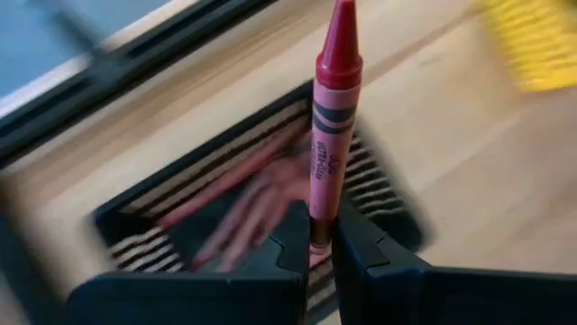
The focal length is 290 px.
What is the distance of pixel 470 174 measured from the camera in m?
0.218

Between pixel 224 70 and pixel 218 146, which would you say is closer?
pixel 218 146

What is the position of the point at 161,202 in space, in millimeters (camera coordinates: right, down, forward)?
(-81, 24, 183)

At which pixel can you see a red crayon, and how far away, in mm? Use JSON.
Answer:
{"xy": [331, 118], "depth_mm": 61}

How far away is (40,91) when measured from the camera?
19.6cm

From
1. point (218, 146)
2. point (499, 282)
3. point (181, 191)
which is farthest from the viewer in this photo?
point (181, 191)

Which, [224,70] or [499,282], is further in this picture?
[224,70]

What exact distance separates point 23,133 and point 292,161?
0.601 ft

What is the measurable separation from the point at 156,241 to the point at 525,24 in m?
0.288

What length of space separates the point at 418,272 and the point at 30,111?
0.823ft

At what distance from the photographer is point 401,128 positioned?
22.0cm

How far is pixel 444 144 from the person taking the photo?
0.220 m

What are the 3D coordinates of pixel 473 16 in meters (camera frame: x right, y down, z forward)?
(0.148, -0.119, 0.233)

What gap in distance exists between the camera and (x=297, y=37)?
225 millimetres

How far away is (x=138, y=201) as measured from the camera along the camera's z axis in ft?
0.547

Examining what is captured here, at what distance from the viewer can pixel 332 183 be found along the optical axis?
2.94 inches

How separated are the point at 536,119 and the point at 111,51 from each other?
32.1cm

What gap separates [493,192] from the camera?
0.217 meters
